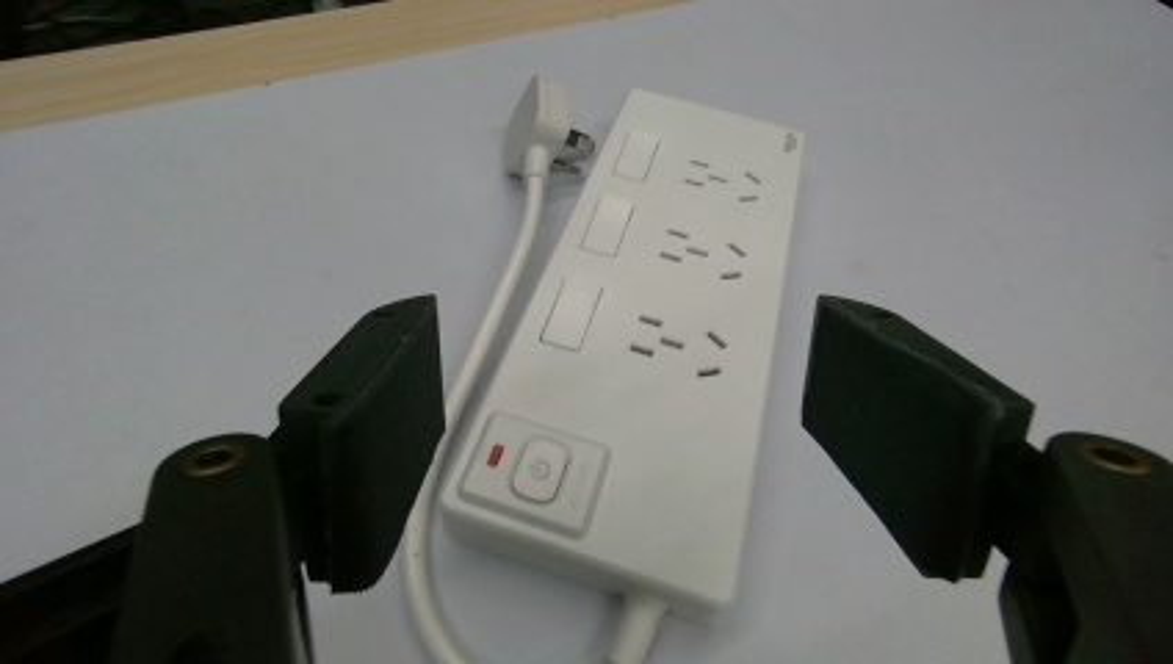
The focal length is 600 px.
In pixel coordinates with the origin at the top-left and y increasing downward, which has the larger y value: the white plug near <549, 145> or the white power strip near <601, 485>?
the white power strip
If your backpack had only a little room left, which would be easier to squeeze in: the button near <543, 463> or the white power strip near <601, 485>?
the button
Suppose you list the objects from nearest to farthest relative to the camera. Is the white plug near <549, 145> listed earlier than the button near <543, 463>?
no
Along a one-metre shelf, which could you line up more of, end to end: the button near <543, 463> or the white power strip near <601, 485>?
the button
